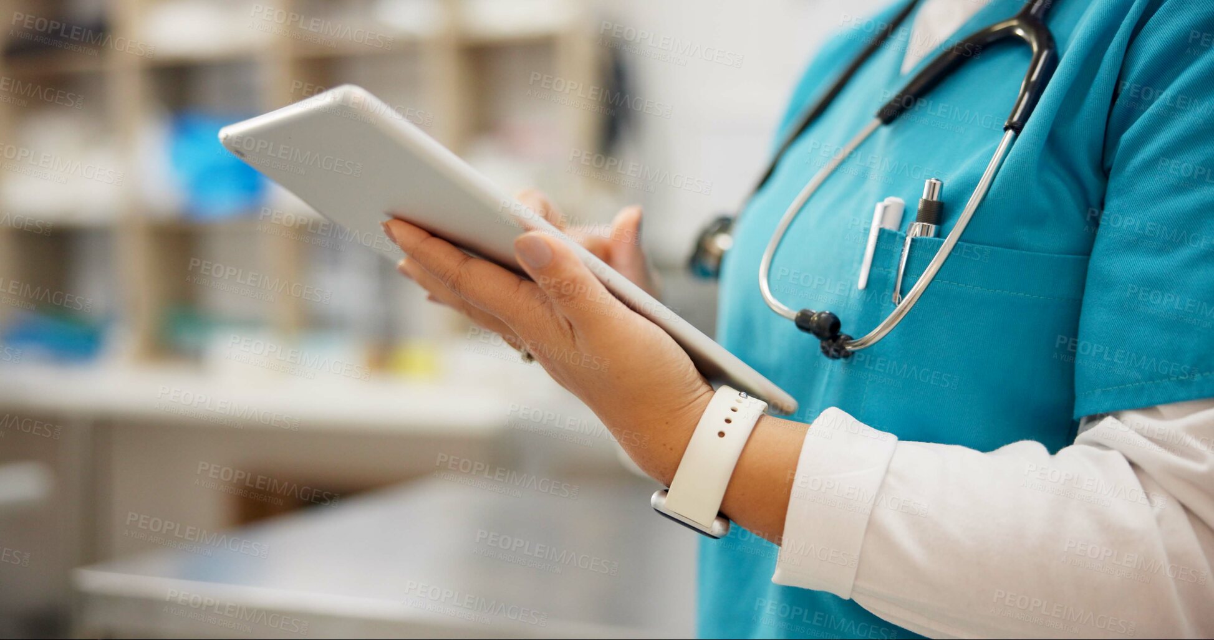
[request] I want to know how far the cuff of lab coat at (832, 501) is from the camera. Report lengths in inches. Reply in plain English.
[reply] In this image, the depth of the cuff of lab coat at (832, 501) is roughly 15.3 in.
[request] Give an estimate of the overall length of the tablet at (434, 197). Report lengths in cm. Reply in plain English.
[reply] Physically, the tablet at (434, 197) is about 24.8 cm in length.
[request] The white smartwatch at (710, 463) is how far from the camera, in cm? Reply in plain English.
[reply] Along the camera's viewing axis, the white smartwatch at (710, 463) is 39.8 cm out.
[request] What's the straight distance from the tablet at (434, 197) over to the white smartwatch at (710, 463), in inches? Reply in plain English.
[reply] In the real scene, the tablet at (434, 197) and the white smartwatch at (710, 463) are separated by 6.1 in, point to point.
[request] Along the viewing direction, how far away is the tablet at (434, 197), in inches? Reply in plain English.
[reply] The camera is separated from the tablet at (434, 197) by 15.2 in.
